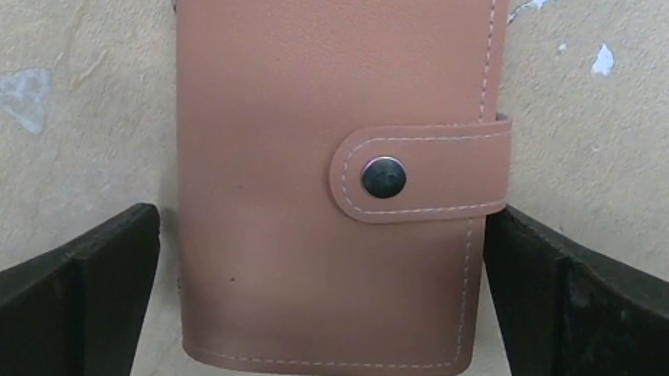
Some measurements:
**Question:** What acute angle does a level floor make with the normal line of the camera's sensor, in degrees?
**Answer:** 74 deg

